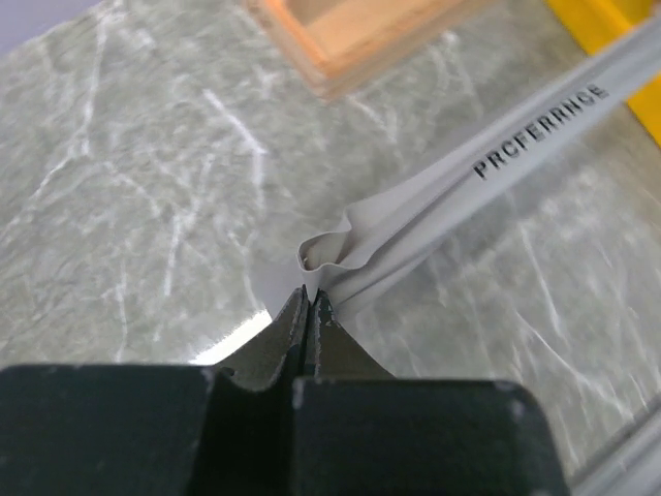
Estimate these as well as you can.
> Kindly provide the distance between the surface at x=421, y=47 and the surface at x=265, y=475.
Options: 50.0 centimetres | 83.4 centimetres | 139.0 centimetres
50.0 centimetres
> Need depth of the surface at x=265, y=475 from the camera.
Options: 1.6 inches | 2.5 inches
2.5 inches
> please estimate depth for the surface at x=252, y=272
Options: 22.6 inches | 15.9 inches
15.9 inches
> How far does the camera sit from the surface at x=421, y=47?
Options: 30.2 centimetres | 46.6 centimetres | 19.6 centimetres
46.6 centimetres
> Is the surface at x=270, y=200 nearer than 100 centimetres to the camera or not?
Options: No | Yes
Yes
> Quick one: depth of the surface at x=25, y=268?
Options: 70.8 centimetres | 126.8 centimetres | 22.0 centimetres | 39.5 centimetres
39.5 centimetres
